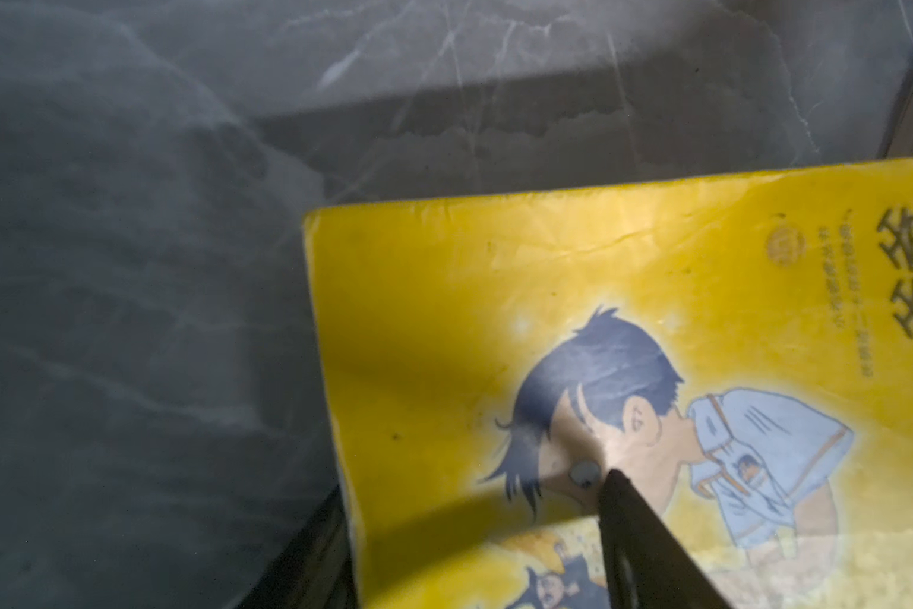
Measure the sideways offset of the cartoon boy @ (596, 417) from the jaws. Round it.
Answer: Right: 3 cm
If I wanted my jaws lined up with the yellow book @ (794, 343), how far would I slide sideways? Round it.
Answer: Right: 8 cm
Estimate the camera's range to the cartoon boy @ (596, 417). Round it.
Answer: 9 cm
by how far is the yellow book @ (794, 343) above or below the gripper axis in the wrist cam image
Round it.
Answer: Up: 3 cm
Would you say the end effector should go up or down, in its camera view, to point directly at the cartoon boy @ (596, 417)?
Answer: Up
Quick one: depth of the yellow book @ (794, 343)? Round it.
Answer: 10 cm
